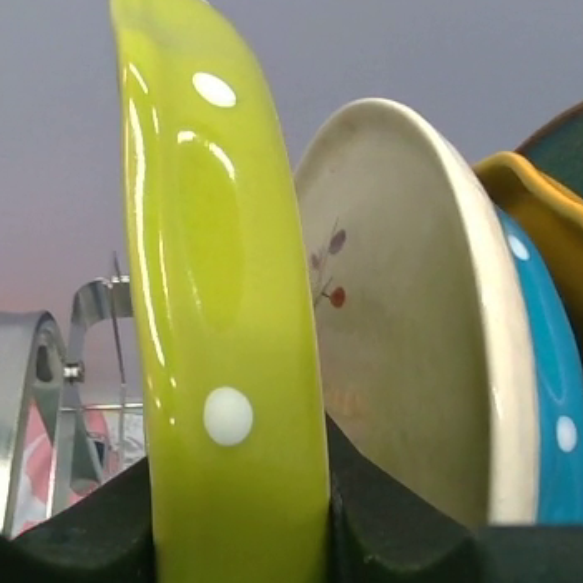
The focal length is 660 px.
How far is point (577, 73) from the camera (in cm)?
44.3
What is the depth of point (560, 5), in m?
0.417
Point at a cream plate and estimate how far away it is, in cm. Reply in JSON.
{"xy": [412, 308], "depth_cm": 16.2}
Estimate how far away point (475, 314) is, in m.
0.130
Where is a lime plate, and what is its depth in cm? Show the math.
Location: (231, 342)
Edge pixels: (140, 344), (312, 328)
Span in the image = sqrt((312 - 140)^2 + (344 - 328)^2) = 173 px
True span: about 2.3 cm
Distance from the camera = focal length * true span / span in the image = 660 * 2.3 / 173 = 8.8 cm
